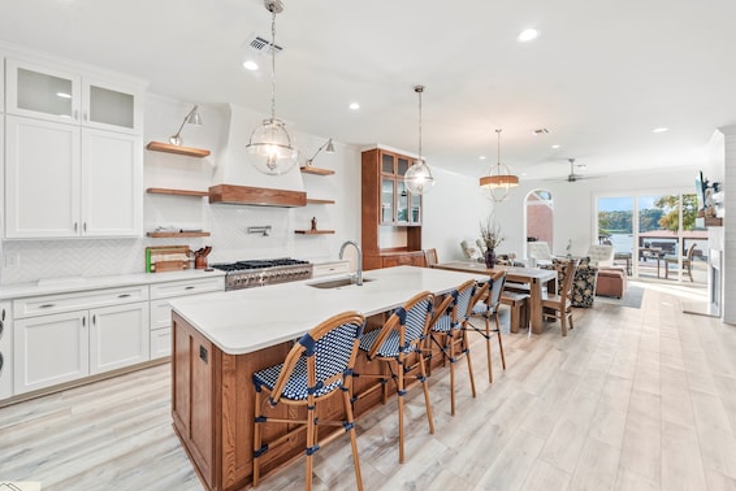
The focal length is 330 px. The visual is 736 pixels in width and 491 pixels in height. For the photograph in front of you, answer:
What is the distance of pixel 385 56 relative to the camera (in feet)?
9.04

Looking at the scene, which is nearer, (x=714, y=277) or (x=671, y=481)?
(x=671, y=481)

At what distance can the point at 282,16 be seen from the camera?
2.30 m

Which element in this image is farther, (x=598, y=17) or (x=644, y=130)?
(x=644, y=130)

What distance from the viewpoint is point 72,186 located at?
2.97 metres

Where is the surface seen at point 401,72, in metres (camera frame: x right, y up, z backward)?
(0.31, 1.58, -3.01)

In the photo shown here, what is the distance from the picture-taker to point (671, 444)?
76.9 inches

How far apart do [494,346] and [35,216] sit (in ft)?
14.9

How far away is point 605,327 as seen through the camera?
4.28 m

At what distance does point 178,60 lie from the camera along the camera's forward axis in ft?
9.64

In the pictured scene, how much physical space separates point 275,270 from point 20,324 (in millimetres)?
2099

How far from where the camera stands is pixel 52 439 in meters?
2.14

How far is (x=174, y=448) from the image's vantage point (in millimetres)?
2033

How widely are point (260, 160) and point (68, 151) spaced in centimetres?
192

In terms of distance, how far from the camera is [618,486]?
1.64m

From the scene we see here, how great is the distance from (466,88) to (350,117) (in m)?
1.54

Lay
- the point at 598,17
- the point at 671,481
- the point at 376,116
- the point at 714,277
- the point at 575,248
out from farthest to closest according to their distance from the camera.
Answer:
1. the point at 575,248
2. the point at 714,277
3. the point at 376,116
4. the point at 598,17
5. the point at 671,481

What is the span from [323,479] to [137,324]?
92.2 inches

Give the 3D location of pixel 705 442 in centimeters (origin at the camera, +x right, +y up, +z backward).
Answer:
(218, -127, -197)

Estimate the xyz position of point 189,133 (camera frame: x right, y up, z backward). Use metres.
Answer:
(-2.06, 1.30, -3.92)

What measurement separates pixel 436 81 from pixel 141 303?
11.4 ft

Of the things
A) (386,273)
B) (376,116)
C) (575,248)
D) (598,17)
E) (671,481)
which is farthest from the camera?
(575,248)

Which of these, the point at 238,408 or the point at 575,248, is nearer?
the point at 238,408
